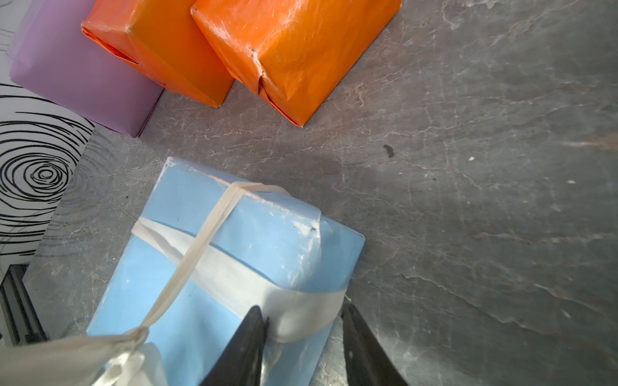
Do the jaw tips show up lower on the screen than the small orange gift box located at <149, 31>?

Yes.

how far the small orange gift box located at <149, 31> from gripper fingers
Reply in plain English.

Measured from the fingertips, the small orange gift box located at <149, 31> is 252 mm away.

